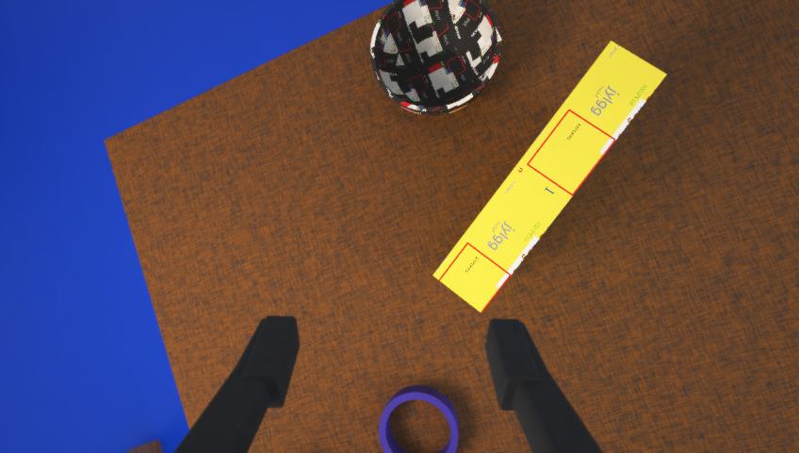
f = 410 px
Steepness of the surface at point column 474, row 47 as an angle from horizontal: 47°
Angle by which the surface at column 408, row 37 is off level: 51°
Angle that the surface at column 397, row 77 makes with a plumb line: 39°
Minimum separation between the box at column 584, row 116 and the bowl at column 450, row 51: 79mm
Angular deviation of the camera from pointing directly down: 10°
